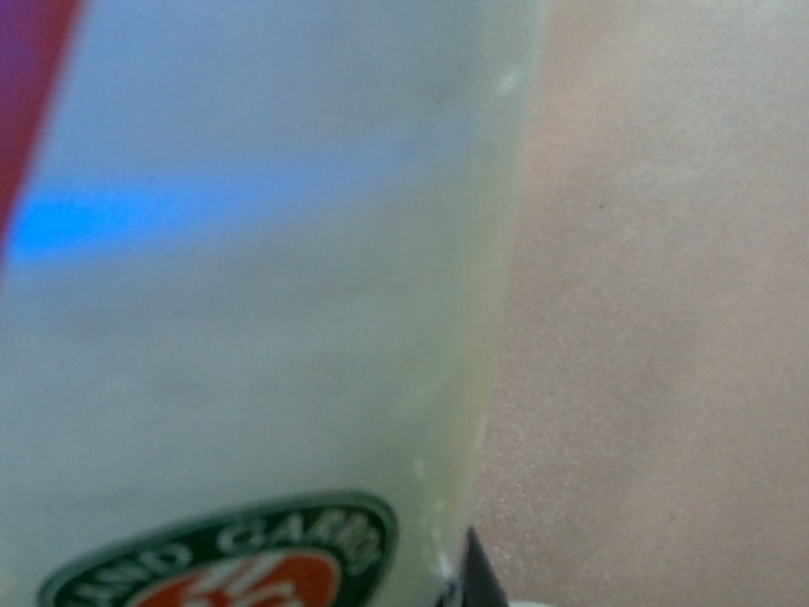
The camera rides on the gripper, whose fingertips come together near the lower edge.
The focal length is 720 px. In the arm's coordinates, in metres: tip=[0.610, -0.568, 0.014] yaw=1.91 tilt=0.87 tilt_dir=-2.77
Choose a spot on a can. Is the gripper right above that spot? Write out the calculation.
Can: at (250, 282)
Spot straight below the gripper: (273, 605)
Error right in the image ≈ 0.012 m (measured parallel to the ground, though from here the point appears left of the landing spot)
Error up in the image ≈ -0.030 m (measured parallel to the ground, though from here the point appears above the landing spot)
Image right, in the arm's axes = (cos(yaw), sin(yaw)) = (cos(1.91), sin(1.91)) = (-0.333, 0.943)
Image up, in the arm's axes = (-sin(yaw), cos(yaw)) = (-0.943, -0.333)
Move = error right × image right + error up × image up = 0.012 × (-0.333, 0.943) + (-0.030) × (-0.943, -0.333) = (0.024, 0.021) m
Goal = tip + move = (0.610, -0.568) + (0.024, 0.021) = (0.634, -0.547) m
Length of the move = √(0.024² + 0.021²) = 0.032 m
Lined up (within 0.02 m)? 0.032 ≥ 0.02, so no
